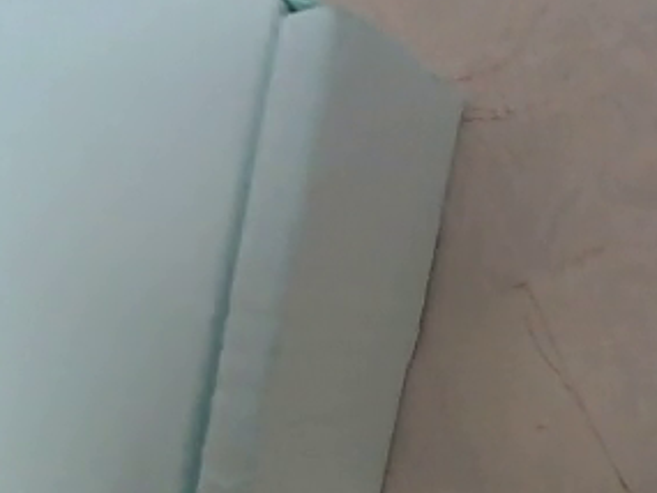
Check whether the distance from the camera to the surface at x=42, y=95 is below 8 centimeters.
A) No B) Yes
A
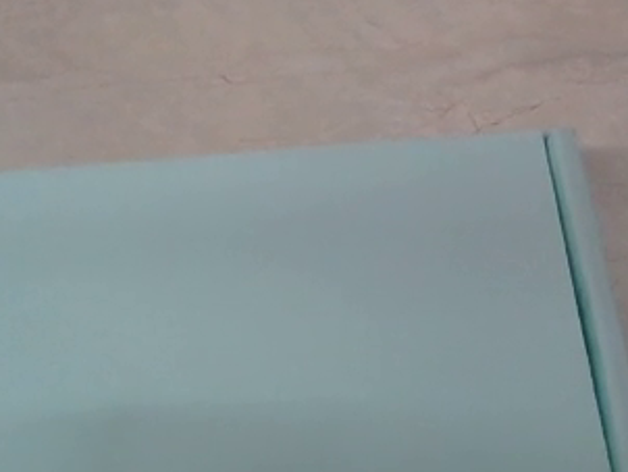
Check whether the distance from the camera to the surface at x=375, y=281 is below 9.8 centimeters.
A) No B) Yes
A
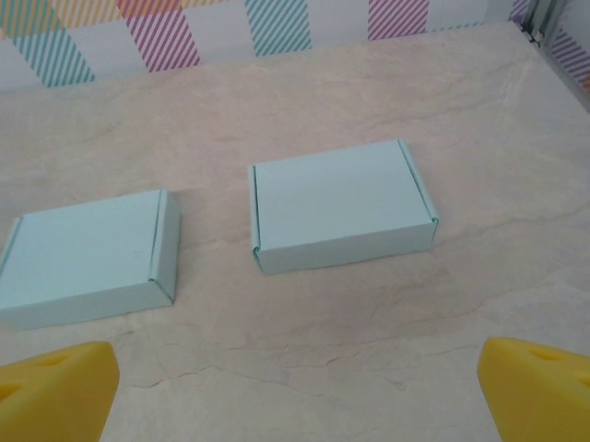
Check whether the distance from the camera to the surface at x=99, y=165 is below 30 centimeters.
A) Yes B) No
B
